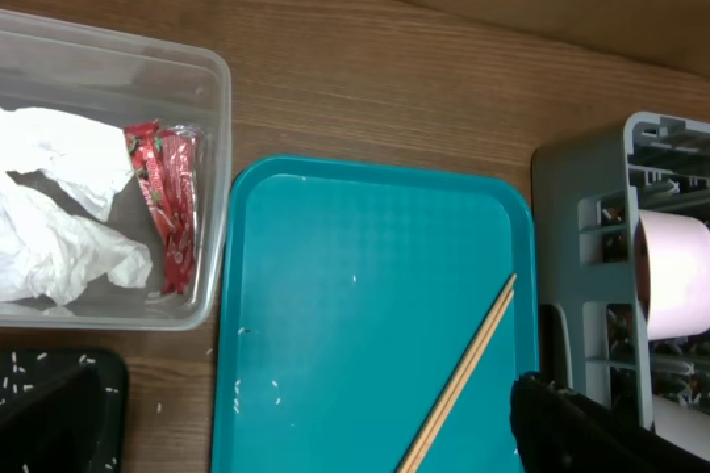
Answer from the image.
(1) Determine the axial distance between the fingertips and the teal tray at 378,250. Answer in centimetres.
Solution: 28.3 cm.
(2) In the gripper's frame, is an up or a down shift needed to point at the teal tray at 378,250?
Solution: Down.
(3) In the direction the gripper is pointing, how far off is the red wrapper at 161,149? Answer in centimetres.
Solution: 26.1 cm.
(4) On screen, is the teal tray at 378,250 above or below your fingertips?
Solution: Above.
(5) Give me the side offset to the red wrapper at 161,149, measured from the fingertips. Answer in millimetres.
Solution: 117 mm to the left.
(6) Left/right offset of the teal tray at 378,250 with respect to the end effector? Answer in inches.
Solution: 2.5 in to the right.
